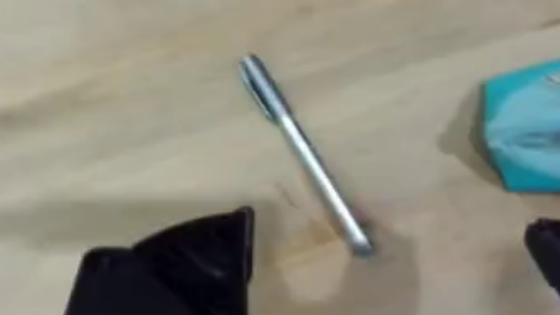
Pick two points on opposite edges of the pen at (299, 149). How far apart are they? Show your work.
Physical size ≈ 14.2 cm
Edge pixels: (244, 57), (363, 255)
Size in pixels = sqrt((363 - 244)^2 + (255 - 57)^2) = 231 px
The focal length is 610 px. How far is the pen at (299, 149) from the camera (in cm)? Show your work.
Distance from the camera = focal length * physical size / size in pixels = 610 * 14.2 / 231 = 37.5 cm
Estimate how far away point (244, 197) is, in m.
0.37
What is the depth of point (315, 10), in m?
0.40
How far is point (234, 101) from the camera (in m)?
0.38
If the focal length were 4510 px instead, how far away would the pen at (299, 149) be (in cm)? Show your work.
Distance from the camera = focal length * physical size / size in pixels = 4510 * 14.2 / 231 = 277.2 cm
